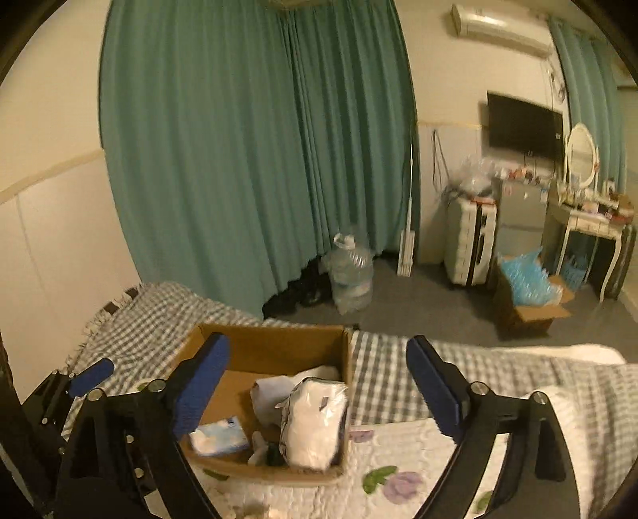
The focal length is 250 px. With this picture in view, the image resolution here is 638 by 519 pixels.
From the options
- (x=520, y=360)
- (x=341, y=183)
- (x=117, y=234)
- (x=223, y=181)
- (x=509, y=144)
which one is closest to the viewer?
(x=520, y=360)

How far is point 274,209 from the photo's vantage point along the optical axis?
1.50 m

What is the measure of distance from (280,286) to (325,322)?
16.15 inches

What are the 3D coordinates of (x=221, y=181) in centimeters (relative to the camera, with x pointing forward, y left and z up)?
(105.8, 45.9, 41.0)

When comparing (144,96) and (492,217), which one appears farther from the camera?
(492,217)

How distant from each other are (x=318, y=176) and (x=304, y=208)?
0.29m

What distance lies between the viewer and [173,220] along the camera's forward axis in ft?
2.76

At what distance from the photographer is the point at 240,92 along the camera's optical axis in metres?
1.04

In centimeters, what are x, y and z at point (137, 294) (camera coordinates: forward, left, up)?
(60.6, 55.8, -8.1)

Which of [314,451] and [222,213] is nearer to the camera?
[314,451]

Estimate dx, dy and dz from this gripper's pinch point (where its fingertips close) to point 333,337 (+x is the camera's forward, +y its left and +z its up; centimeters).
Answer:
(17.5, -1.9, -5.2)

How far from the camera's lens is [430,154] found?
1514mm

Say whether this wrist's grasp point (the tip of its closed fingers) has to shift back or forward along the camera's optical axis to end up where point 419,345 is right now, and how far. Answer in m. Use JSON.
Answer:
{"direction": "back", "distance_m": 0.032}

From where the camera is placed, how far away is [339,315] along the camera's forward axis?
59.13 inches

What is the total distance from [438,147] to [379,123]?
472 mm

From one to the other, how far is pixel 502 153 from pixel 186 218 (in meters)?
2.01

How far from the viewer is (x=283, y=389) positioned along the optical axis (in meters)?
0.28

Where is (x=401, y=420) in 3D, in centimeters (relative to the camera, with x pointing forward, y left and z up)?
(26.6, -11.0, -20.1)

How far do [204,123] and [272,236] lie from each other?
80.7 centimetres

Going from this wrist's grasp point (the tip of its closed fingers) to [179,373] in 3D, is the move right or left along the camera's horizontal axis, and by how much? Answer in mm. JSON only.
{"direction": "left", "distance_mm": 53}

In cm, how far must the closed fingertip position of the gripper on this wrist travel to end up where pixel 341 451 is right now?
12.7

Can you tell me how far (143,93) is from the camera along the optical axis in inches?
21.76

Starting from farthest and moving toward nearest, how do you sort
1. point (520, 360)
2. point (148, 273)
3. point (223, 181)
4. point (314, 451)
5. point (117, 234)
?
point (223, 181) → point (148, 273) → point (117, 234) → point (520, 360) → point (314, 451)

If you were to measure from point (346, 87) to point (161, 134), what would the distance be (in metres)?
1.43

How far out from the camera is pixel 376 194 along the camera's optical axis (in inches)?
71.42

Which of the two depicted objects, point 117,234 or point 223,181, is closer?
point 117,234

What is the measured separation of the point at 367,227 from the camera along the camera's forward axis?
199.9 cm
